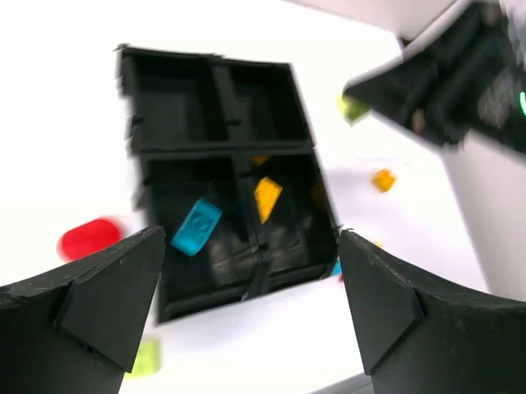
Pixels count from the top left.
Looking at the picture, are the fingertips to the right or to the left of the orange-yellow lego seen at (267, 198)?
left
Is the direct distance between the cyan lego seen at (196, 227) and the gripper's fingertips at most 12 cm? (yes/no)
no
